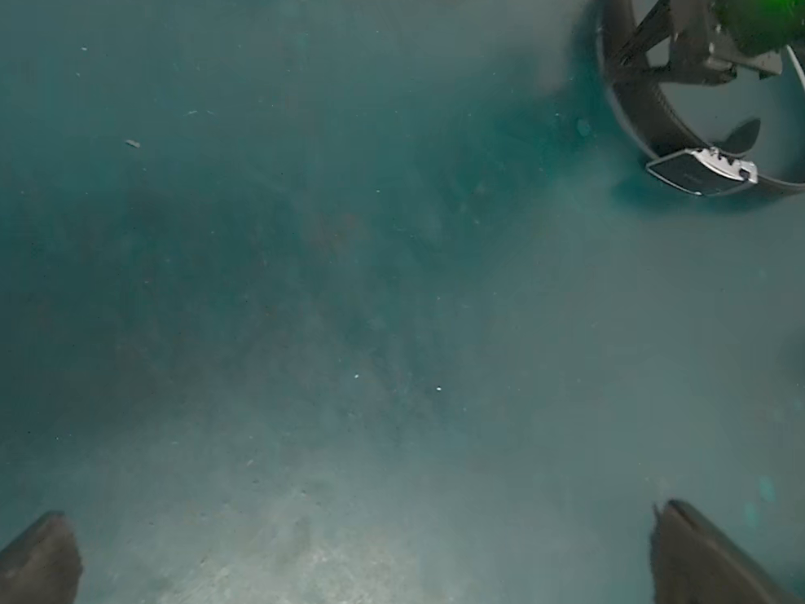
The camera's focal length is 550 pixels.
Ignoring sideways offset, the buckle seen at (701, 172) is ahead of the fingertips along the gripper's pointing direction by 13.5 in.
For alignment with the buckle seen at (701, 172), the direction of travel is right.
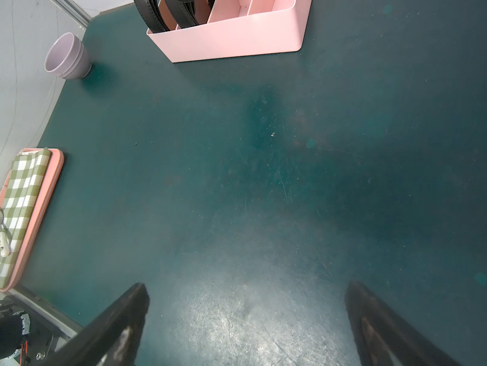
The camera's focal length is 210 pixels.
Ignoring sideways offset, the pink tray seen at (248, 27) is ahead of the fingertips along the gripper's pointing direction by 13.5 in.
